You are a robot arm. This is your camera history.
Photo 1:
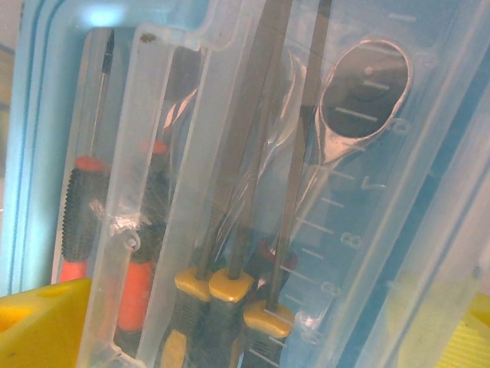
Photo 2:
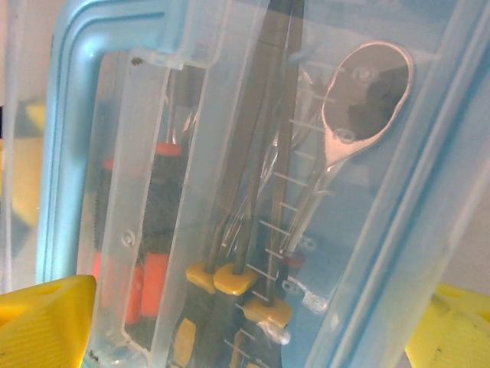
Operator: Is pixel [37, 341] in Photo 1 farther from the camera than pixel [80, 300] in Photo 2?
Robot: No.
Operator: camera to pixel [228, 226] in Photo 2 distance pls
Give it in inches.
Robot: 4
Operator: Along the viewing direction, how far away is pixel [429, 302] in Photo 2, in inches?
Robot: 3
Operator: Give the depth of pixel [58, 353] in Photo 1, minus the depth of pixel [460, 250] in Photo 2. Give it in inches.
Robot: -3
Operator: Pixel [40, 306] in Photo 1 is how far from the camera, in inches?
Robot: 3
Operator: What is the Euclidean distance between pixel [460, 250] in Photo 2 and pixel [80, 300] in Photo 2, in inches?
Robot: 7
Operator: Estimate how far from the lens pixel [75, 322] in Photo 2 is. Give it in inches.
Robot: 3
